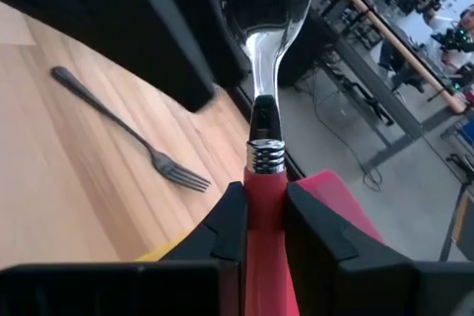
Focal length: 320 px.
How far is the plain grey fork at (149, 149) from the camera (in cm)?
34.1
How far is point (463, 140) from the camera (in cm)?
451.9
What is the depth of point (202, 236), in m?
0.068
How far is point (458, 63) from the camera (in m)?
2.520
